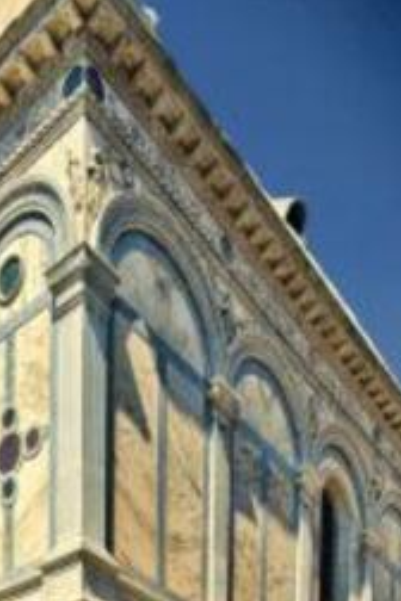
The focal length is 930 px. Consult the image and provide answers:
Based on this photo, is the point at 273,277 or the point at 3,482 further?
the point at 273,277

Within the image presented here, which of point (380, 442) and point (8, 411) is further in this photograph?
point (380, 442)

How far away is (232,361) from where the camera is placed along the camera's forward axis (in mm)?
13482

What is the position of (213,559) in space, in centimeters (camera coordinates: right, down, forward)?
(18, 337, 1189)

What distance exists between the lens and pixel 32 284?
36.3 ft

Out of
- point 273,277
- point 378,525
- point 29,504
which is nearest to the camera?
point 29,504

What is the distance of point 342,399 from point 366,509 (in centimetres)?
221

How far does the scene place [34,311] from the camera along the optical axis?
10861 mm

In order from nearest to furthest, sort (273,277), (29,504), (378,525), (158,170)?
(29,504)
(158,170)
(273,277)
(378,525)

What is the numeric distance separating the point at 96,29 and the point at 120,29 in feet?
0.95

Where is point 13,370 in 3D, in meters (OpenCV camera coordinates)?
(-2.23, 0.84, 10.98)

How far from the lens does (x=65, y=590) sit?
9169mm

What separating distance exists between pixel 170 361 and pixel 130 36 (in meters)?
3.87

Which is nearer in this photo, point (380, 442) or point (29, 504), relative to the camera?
point (29, 504)

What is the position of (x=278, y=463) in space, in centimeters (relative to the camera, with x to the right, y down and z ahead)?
(122, 257, 1456)

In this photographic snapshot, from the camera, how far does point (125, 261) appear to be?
11.3 m

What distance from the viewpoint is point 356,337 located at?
17690 millimetres

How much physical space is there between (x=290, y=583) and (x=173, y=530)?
399 centimetres

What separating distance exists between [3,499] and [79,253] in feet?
9.78

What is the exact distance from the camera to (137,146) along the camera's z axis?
39.0 feet

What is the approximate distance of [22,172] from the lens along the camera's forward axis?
453 inches

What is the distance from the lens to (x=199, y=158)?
43.1ft

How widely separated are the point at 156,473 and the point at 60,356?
6.40 feet
